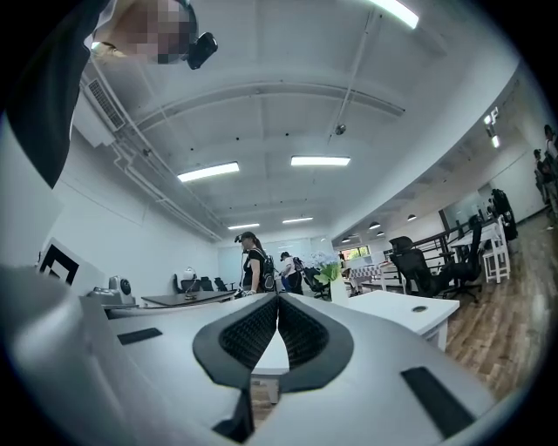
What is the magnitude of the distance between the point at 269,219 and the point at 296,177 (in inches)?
108.34

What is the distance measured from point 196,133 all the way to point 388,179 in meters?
4.44

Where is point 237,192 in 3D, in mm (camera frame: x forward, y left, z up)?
(4202, 1399, 1139)

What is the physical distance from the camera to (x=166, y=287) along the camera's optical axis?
101.82 inches

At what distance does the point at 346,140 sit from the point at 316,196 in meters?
2.56

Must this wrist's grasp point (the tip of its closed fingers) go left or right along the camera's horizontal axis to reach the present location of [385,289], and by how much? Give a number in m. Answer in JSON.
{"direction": "right", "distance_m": 1.938}

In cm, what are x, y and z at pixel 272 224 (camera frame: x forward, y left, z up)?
(608.9, 32.7, 8.2)

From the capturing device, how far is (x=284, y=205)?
17.938 ft

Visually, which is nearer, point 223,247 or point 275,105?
point 275,105

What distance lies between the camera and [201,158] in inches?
104.92

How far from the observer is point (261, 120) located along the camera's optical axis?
2075mm

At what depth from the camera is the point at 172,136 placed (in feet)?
6.28

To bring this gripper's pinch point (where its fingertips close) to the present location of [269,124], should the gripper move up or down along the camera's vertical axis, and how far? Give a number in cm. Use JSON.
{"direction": "up", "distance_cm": 207.3}

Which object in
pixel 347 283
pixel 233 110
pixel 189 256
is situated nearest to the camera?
pixel 233 110

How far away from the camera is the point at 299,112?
6.635 ft

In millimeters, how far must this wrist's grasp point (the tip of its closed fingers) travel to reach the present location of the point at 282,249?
5776

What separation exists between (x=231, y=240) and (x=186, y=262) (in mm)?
2382

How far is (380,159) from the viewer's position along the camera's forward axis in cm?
266.4

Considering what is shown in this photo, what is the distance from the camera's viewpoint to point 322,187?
4.52 metres

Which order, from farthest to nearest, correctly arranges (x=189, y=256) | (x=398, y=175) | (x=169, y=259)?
(x=189, y=256)
(x=169, y=259)
(x=398, y=175)

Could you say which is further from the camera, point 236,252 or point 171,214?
point 236,252

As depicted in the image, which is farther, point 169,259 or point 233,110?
point 169,259

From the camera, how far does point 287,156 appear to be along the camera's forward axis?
10.130 feet

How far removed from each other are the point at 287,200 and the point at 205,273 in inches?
171.36

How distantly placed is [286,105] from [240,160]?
1.67 meters

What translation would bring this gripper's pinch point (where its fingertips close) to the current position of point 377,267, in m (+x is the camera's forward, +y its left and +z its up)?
(1.953, -1.825, -0.726)

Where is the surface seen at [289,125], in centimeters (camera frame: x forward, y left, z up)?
(226.9, -19.3, 204.9)
